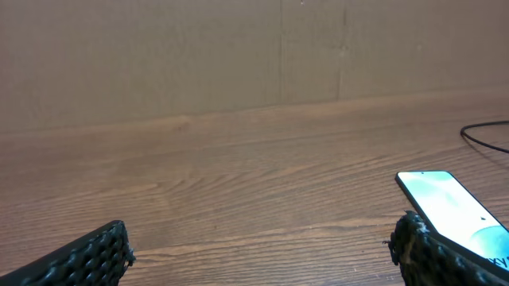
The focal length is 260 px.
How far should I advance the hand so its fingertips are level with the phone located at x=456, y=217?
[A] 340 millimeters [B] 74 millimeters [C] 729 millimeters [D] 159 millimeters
D
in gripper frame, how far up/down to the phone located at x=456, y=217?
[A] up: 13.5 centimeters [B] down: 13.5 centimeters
B
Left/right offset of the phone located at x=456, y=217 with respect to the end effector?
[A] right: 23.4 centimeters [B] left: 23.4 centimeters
A
